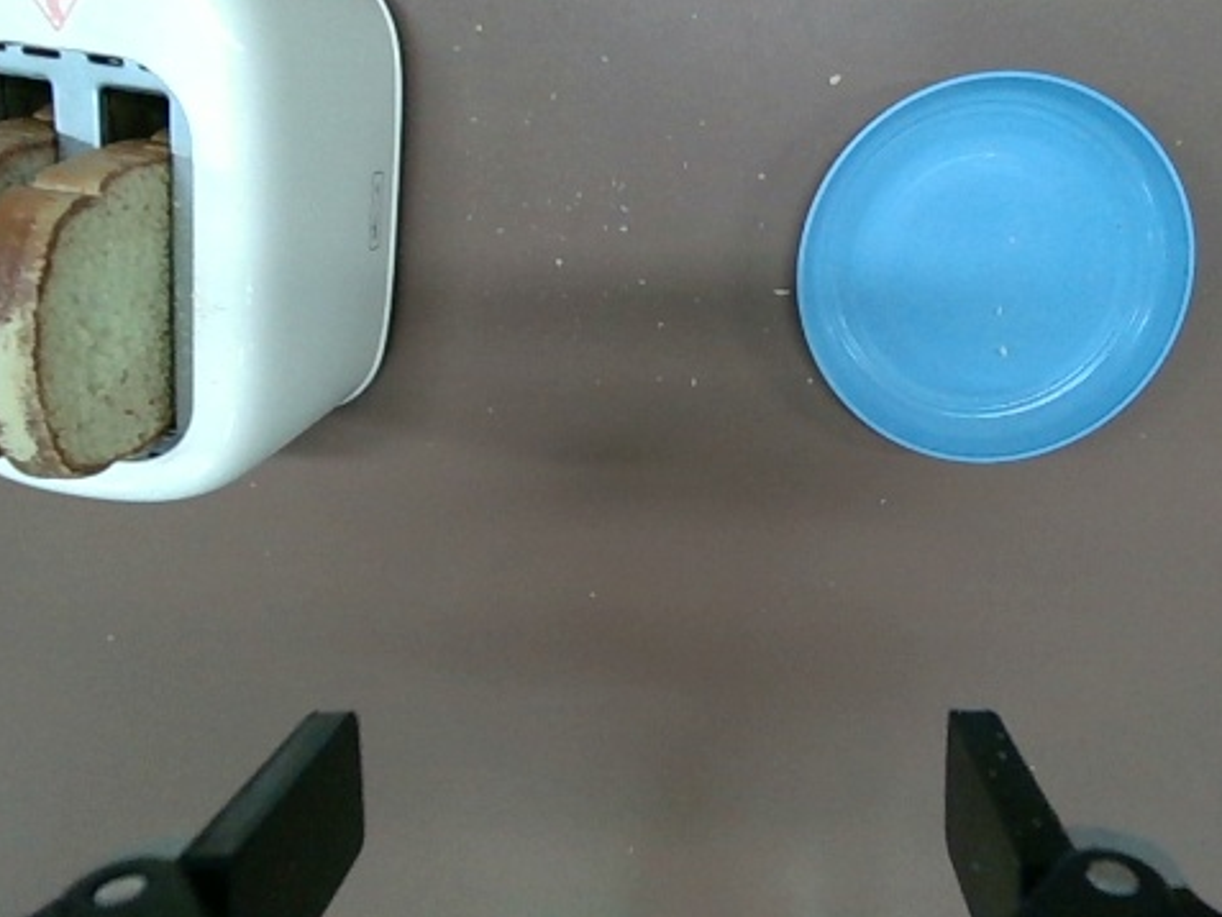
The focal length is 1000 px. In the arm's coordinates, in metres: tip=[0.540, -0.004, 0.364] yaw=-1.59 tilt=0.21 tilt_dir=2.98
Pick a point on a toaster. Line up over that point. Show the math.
Toaster: pixel (277, 167)
Spot straight below the gripper: (720, 269)
Gap right in the image ≈ -0.159 m
Gap up in the image ≈ 0.071 m
Image right, in the arm's axes = (cos(yaw), sin(yaw)) = (cos(-1.59), sin(-1.59)) = (-0.019, -1.000)
Image up, in the arm's axes = (-sin(yaw), cos(yaw)) = (1.000, -0.019)
Move = gap right × image right + gap up × image up = -0.159 × (-0.019, -1.000) + 0.071 × (1.000, -0.019) = (0.074, 0.158) m
Target = tip + move = (0.540, -0.004) + (0.074, 0.158) = (0.614, 0.154) m
Length of the move = √(0.074² + 0.158²) = 0.174 m
Already lined up (within 0.02 m)? 0.174 ≥ 0.02, so no
